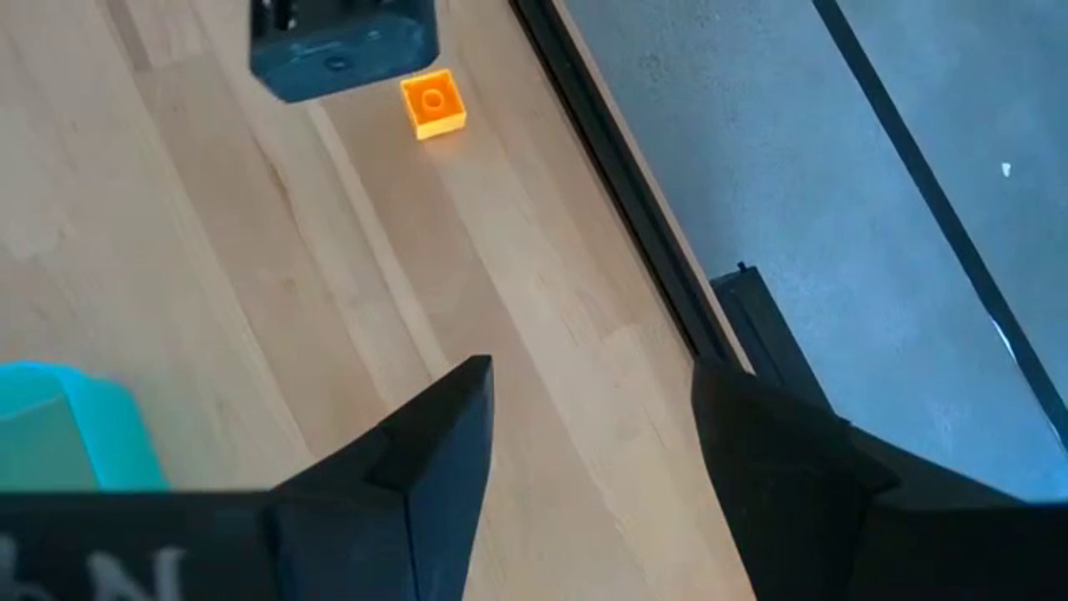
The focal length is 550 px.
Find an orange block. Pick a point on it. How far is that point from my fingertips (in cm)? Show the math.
Where the fingertips would meet: at (581, 391), depth ≈ 10.9 cm
Orange block: at (431, 104), depth ≈ 34.7 cm
Forward = object depth − fingertip depth = 34.7 − 10.9 = 23.8 cm
Right of the fingertips ≈ -7.3 cm
Down from the fingertips ≈ -14.3 cm
Straight-line distance = √(forward² + right² + down²) = √(23.8² + (-7.3)² + (-14.3)²) = 28.7 cm
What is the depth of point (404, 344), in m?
0.332
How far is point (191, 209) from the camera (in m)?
0.318
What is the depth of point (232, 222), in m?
0.322
